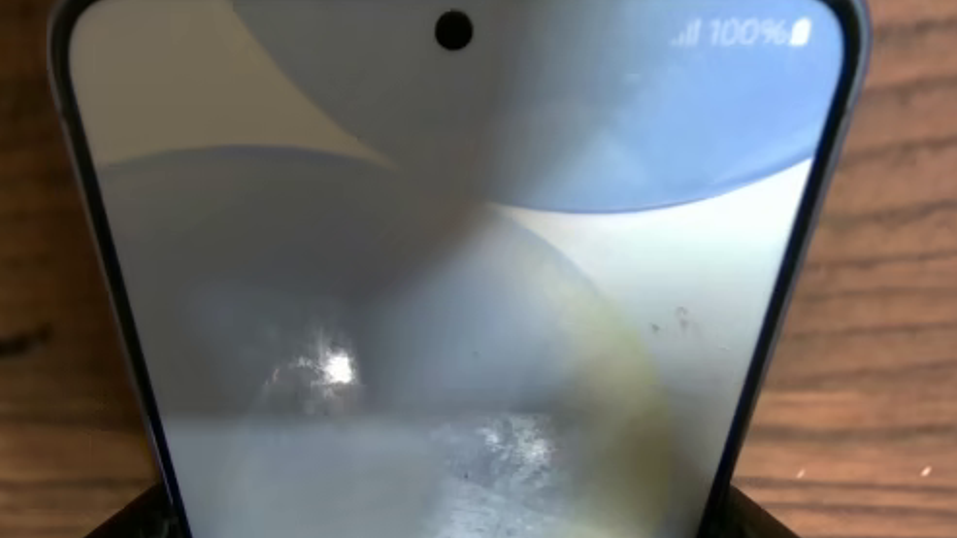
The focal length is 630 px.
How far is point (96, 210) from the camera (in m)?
0.065
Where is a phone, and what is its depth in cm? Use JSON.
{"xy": [455, 173], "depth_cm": 6.3}
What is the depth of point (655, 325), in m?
0.072
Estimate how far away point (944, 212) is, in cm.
7.3
